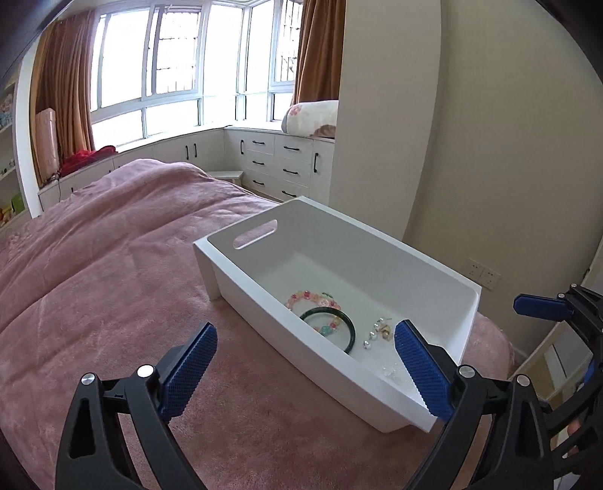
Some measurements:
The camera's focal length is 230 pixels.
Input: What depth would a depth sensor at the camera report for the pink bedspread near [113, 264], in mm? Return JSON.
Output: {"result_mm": 350}
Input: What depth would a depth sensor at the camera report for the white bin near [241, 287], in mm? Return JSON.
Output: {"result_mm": 199}
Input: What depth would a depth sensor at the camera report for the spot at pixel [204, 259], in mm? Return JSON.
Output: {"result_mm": 260}
